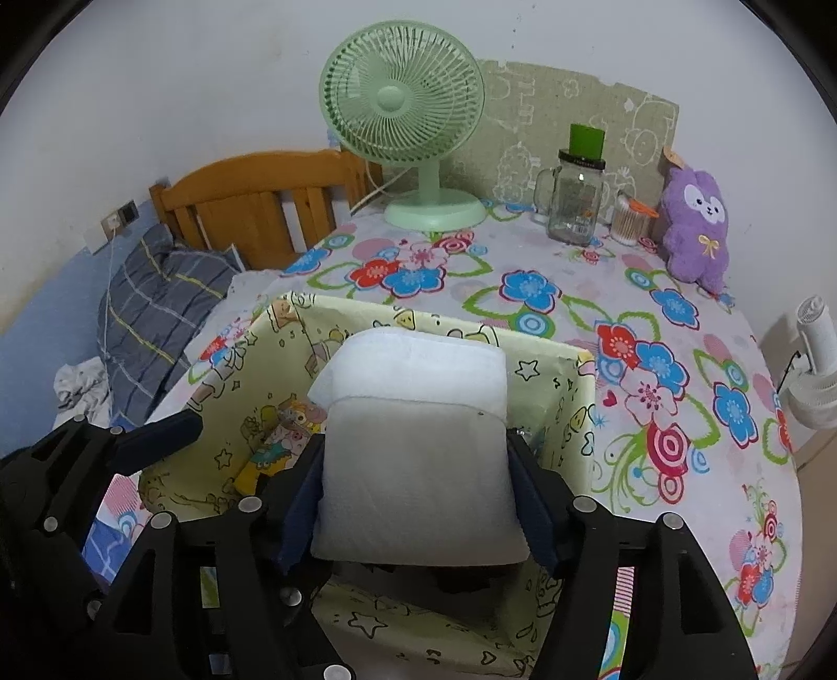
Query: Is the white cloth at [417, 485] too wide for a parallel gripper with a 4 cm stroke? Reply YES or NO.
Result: YES
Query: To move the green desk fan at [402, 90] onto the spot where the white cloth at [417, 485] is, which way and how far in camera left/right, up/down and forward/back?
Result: Right 1.6 cm, down 34.5 cm and back 18.3 cm
